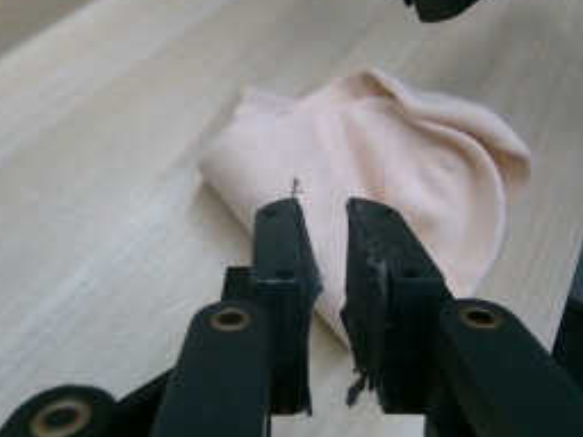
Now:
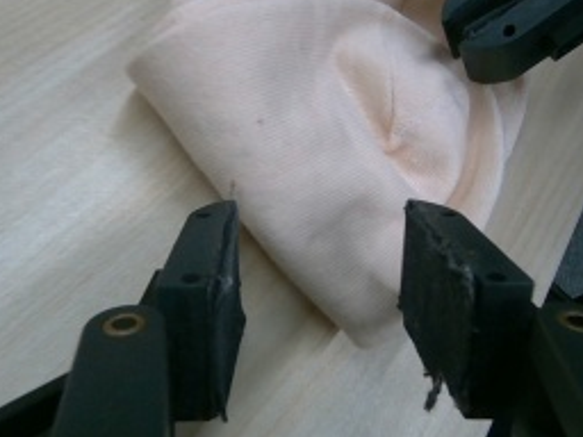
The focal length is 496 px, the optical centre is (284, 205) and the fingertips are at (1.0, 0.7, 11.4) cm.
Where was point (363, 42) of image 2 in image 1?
[367, 135]
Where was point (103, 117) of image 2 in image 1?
[181, 201]
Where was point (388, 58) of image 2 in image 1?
[386, 146]
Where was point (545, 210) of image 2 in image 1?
[555, 239]
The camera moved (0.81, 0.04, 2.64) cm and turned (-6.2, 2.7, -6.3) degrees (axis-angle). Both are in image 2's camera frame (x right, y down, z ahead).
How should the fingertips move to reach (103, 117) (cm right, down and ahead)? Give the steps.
Same point in image 1: (181, 201)
Lens distortion: small
Without the rotation = (181, 201) rotated by (6.2, -2.7, 6.3) degrees = (160, 134)
Shift in x = 160 - 103 = 57 px
Pixels from centre = 160 - 284 = -124 px
Depth = (focal length * move right - pixels from centre * move ahead) / shift = (496 * 0.81 - (-124) * 2.64) / 57 = (401.76 - (-327.36)) / 57 = 729.12 / 57 = 12.8 cm
Right of the camera = (x - centre x) * depth / focal length = (103 - 284) * 12.8 / 496 = -4.7 cm
Down from the camera = (y - centre y) * depth / focal length = (117 - 205) * 12.8 / 496 = -2.3 cm
From the fingertips = (right, down, depth) - fingertips = (-4.7, -2.3, 12.8) - (1.0, 0.7, 11.4) = (-5.7, -3.0, 1.4) cm
Between the fingers? no
